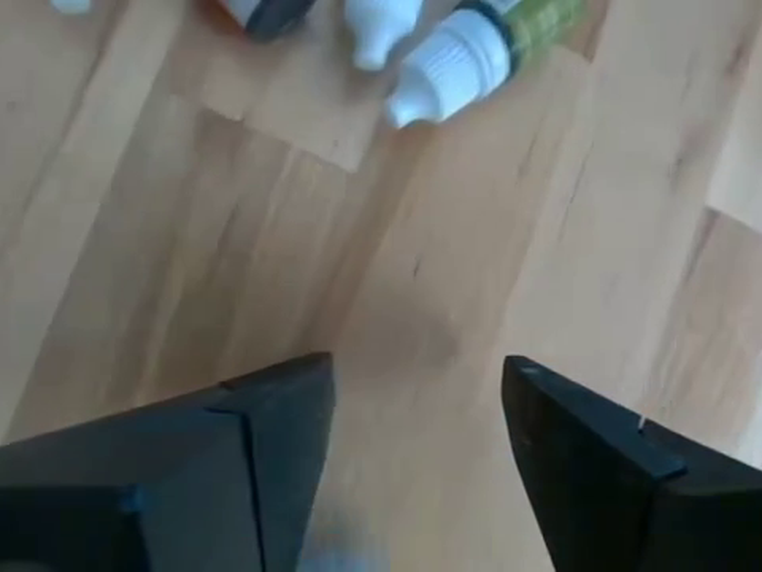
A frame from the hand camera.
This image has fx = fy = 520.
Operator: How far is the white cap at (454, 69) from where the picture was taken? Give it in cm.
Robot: Approx. 9.9 cm
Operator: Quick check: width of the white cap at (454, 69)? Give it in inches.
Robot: Approx. 0.6 in
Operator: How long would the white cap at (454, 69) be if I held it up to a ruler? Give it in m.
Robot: Approx. 0.026 m
